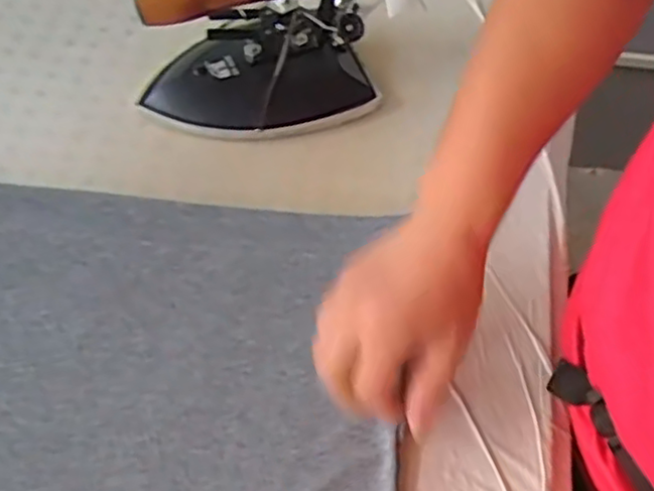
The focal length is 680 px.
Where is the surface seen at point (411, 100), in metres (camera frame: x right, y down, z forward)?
(0.082, -0.136, 0.644)

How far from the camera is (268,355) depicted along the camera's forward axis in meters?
0.507

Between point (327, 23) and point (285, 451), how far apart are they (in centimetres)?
39.2

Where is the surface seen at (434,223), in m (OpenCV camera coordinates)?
(0.067, -0.013, 0.412)

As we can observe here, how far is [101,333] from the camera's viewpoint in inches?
20.67

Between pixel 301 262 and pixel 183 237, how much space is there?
0.098 metres

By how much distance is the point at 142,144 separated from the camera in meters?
0.637

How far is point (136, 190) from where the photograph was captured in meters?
0.596

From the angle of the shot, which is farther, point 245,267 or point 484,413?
point 245,267

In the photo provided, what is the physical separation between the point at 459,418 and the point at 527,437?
50mm

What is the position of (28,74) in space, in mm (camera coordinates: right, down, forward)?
(-278, -160, 695)

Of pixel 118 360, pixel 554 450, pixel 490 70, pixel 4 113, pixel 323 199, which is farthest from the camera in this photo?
pixel 4 113

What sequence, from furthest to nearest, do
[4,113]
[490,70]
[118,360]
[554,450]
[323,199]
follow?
[4,113]
[323,199]
[118,360]
[554,450]
[490,70]

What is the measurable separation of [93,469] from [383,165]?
1.094ft

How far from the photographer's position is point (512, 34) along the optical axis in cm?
38.6

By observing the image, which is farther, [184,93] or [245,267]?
[184,93]

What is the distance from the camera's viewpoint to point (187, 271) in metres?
0.548

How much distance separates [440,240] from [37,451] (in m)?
0.305

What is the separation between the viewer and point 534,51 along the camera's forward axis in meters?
0.383

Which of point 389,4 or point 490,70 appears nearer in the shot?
point 490,70

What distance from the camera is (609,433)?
401mm

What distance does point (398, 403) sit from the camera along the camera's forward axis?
434 millimetres

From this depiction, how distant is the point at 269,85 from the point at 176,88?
0.082 m
